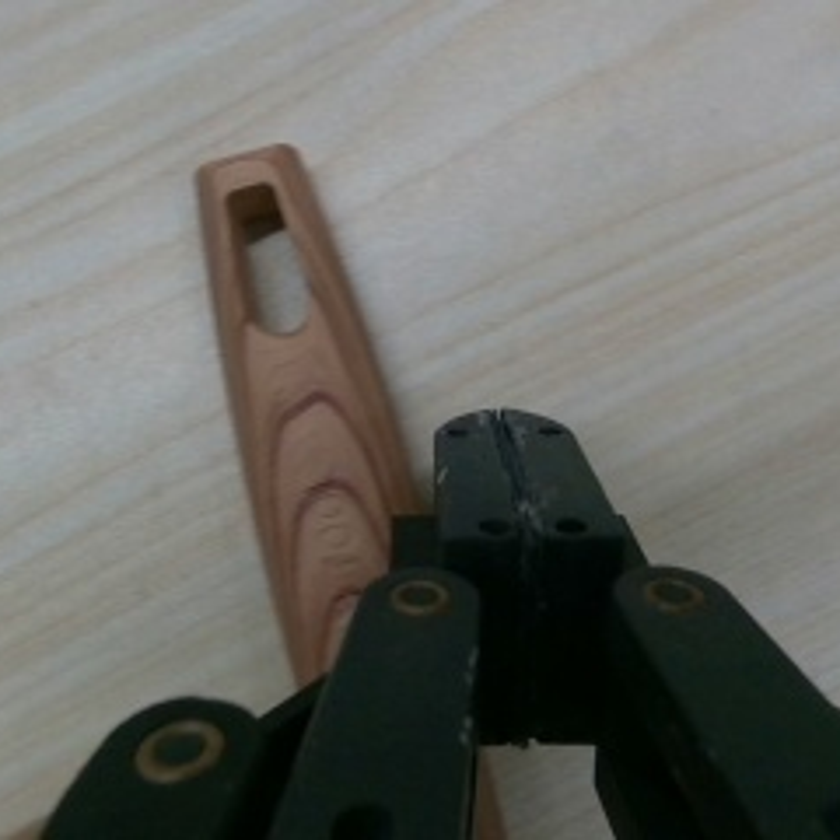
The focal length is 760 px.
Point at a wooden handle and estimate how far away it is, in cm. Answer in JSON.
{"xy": [299, 421], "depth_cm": 11.3}
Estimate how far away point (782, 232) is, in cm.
12.3
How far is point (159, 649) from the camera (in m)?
0.121
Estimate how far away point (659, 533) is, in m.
0.122
